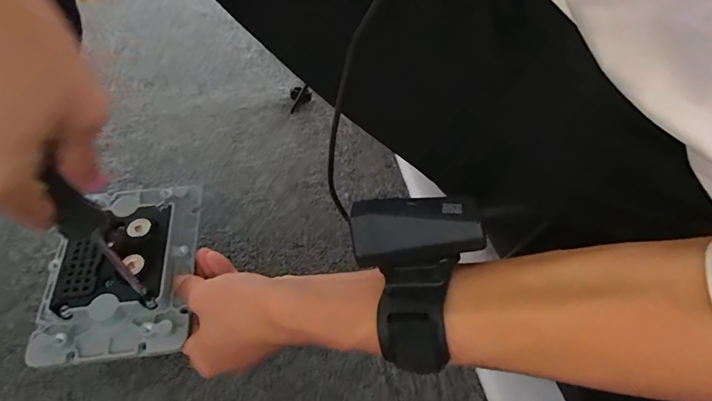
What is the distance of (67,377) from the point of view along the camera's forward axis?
351 millimetres

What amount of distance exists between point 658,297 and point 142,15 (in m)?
0.74

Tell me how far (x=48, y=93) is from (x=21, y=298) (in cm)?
31.6

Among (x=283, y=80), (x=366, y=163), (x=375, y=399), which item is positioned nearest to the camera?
(x=375, y=399)

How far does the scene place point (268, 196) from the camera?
464 millimetres

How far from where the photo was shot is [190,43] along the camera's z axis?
24.98 inches

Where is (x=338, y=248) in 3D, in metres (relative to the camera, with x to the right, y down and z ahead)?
(-0.017, 0.046, 0.424)

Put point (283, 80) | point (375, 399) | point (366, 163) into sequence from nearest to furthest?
point (375, 399) → point (366, 163) → point (283, 80)

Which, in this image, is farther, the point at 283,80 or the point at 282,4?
the point at 283,80

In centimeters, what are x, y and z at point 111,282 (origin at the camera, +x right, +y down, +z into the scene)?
(-18.6, 6.2, 34.0)

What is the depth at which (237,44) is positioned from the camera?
0.63m

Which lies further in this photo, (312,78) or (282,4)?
(312,78)

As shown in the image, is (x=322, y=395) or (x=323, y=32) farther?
(x=323, y=32)

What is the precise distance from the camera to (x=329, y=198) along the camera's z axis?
459 mm

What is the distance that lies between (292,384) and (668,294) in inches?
10.53

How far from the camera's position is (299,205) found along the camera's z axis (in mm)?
455

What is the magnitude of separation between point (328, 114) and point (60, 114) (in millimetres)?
381

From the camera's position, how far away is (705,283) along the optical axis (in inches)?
7.02

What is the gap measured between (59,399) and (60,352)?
0.161ft

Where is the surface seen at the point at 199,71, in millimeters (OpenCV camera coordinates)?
(-209, -173, 597)

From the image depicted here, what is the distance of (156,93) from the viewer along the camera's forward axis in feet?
1.85

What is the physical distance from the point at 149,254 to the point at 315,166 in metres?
0.20

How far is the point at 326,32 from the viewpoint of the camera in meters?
0.43
